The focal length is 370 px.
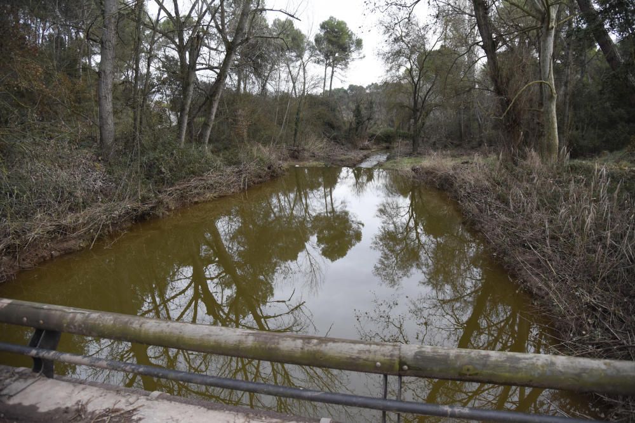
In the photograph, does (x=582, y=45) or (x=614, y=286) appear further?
(x=582, y=45)

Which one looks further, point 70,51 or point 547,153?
point 70,51

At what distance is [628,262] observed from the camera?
12.6ft

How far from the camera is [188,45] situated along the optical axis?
12.0 meters

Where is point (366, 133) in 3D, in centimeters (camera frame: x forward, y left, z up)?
(3061, -404, 641)

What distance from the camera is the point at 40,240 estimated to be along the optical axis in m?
5.89

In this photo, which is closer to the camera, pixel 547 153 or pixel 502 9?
pixel 547 153

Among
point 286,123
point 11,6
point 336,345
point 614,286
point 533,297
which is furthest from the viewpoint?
point 286,123

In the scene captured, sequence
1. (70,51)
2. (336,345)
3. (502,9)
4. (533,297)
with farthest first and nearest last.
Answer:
(502,9) > (70,51) > (533,297) > (336,345)

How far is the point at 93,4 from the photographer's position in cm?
966

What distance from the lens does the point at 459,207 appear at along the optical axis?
33.8 feet

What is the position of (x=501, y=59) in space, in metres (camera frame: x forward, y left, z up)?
(11.62, -5.75, 4.75)

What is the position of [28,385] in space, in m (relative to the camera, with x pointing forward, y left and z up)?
(2.10, 1.63, -0.98)

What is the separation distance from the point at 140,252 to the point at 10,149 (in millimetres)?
2821

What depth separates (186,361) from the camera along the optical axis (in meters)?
3.70

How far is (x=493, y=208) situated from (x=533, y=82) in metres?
3.42

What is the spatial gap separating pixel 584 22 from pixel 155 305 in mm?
13417

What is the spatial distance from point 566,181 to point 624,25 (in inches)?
250

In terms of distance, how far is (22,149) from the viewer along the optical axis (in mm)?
6523

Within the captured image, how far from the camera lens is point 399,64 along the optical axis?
2338cm

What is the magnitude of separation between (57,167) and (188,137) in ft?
27.8

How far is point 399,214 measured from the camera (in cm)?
1054

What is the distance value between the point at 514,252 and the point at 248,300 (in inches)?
160
